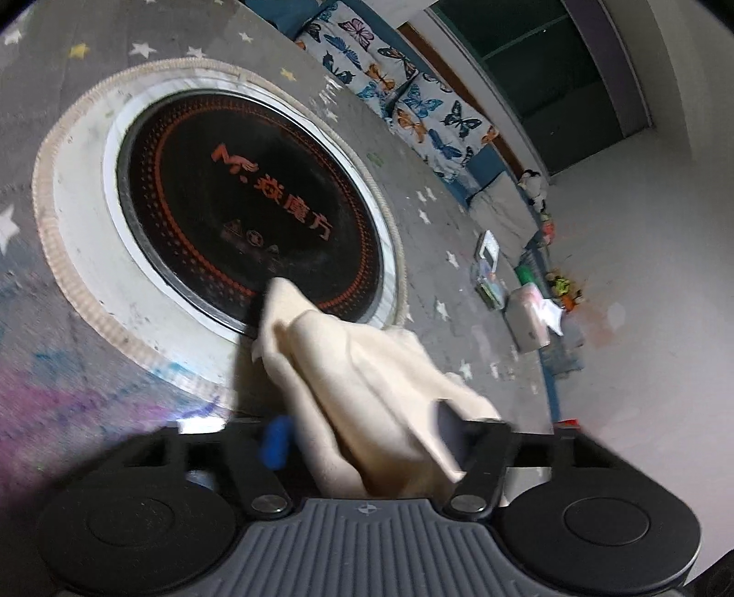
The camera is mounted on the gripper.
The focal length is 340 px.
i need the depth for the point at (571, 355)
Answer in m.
About 1.879 m.
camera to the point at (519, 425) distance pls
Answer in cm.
About 41.7 cm.
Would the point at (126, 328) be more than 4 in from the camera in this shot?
Yep.
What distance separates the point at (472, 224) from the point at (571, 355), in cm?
About 170.9 cm.
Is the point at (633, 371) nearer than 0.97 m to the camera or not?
Nope.
